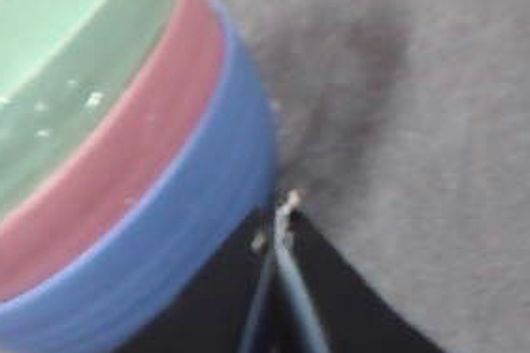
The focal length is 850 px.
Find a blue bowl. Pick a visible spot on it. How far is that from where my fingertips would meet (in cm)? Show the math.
Where the fingertips would meet: pixel (274, 229), depth ≈ 13.4 cm
Blue bowl: pixel (129, 276), depth ≈ 24.7 cm
Forward = object depth - fingertip depth = 24.7 - 13.4 = 11.3 cm
Right of the fingertips ≈ -4.2 cm
Down from the fingertips ≈ 3.5 cm
Total distance = √(forward² + right² + down²) = √(11.3² + (-4.2)² + 3.5²) = 12.6 cm
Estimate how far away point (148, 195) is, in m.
0.24
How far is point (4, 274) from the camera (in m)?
0.24
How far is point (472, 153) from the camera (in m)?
0.29
